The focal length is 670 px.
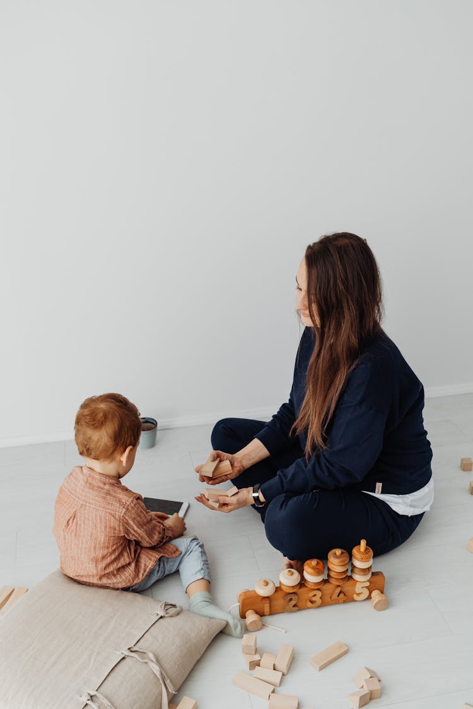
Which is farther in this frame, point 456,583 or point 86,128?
point 86,128

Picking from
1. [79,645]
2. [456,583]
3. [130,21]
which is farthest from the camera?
[130,21]

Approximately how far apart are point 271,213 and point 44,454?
131cm

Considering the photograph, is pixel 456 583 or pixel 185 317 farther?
pixel 185 317

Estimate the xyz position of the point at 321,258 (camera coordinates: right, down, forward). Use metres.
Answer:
(0.23, -0.25, 1.77)

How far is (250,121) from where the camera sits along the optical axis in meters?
2.50

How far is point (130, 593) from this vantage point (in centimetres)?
181

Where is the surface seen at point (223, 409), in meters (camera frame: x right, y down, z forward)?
(-0.06, 0.24, 2.87)

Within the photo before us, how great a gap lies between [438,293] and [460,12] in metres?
1.09

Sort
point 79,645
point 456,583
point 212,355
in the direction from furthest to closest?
point 212,355 > point 456,583 > point 79,645

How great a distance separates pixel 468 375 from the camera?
3076 mm

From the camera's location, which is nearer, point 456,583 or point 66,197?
point 456,583

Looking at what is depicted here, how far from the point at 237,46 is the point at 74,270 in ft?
3.32

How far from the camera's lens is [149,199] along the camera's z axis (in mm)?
2525

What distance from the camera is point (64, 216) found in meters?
2.50

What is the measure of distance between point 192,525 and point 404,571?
69 cm

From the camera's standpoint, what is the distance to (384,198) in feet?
8.89

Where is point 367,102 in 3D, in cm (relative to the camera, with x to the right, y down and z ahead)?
(50, -97, 257)

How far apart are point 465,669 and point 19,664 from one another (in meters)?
1.05

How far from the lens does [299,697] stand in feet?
5.14

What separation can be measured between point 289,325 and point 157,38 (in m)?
1.19

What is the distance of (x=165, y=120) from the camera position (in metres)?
2.45

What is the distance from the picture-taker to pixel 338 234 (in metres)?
1.80
